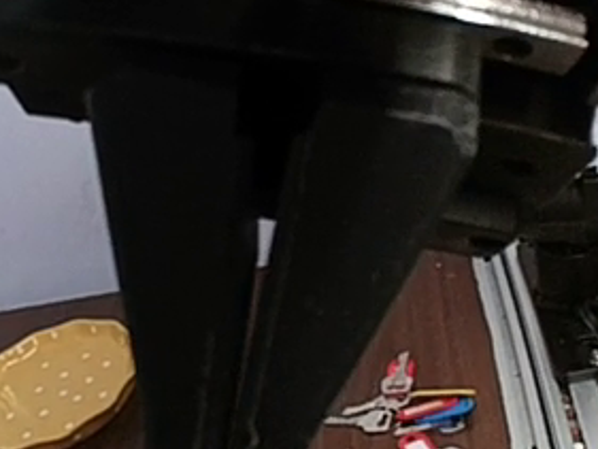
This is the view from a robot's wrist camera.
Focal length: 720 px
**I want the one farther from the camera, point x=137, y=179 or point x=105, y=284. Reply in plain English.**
When point x=137, y=179 and point x=105, y=284 are compared by camera distance, the farther is point x=105, y=284.

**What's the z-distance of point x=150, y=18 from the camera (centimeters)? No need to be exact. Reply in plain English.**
Seen from the camera, point x=150, y=18 lies at a depth of 8 cm.

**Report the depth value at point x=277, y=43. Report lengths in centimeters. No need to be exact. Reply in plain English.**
In camera coordinates, point x=277, y=43 has a depth of 8 cm.

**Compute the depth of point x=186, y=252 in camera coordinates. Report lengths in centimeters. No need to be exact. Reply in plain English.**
The range from the camera to point x=186, y=252 is 8 cm.

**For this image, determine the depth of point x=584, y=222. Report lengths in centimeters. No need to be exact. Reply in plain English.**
From where the picture was taken, point x=584, y=222 is about 50 cm away.

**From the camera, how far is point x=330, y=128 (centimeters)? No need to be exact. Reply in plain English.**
The distance between the lens and point x=330, y=128 is 8 cm.

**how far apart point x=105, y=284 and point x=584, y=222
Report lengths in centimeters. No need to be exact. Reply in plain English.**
Going straight from point x=105, y=284 to point x=584, y=222 covers 61 cm.

